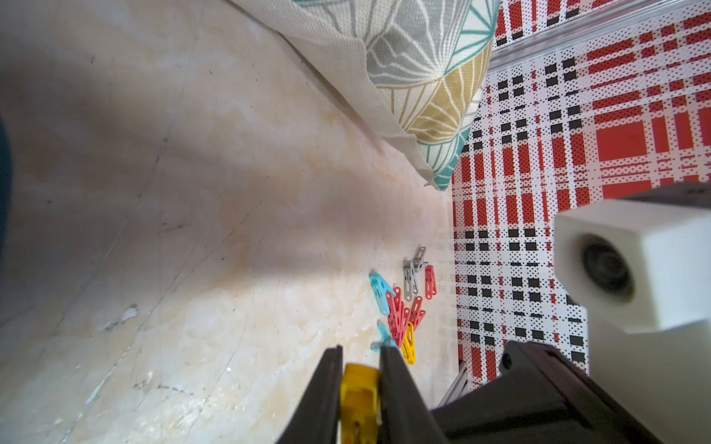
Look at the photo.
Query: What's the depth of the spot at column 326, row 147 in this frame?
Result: 25.4 cm or so.
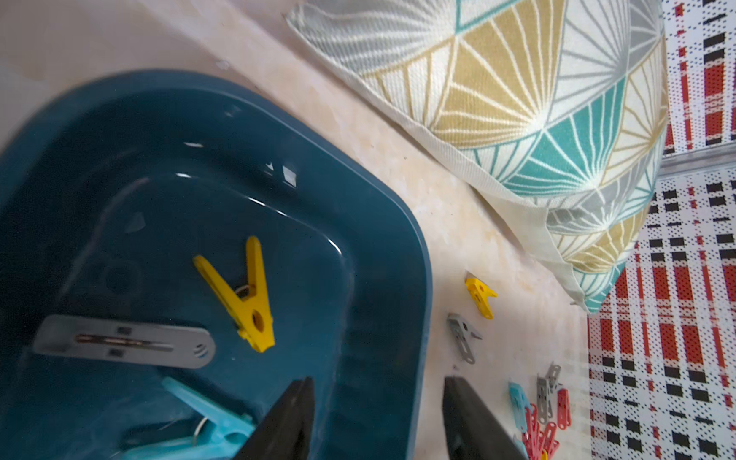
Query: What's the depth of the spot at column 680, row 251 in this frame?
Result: 59.5 cm or so.
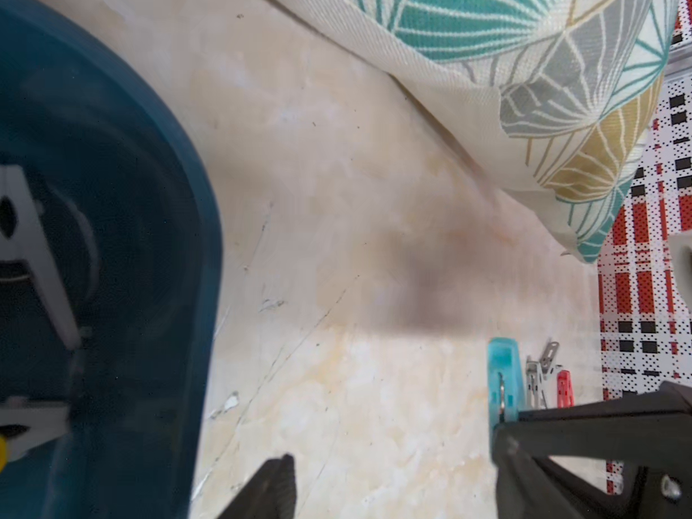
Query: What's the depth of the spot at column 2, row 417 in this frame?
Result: 12.0 cm or so.
